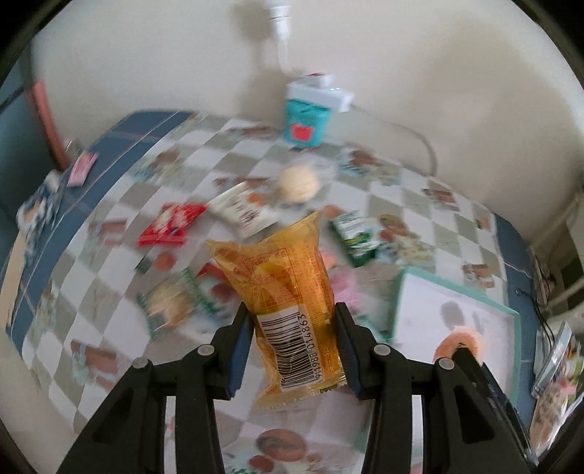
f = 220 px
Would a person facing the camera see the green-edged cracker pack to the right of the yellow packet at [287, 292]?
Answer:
yes
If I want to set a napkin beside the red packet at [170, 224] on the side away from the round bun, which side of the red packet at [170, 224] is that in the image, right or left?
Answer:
left
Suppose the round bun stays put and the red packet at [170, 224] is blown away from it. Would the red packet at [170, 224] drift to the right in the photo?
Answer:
no
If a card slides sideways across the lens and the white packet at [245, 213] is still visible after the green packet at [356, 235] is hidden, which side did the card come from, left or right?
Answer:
right
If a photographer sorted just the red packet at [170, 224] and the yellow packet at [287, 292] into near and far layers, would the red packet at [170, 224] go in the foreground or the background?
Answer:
the background
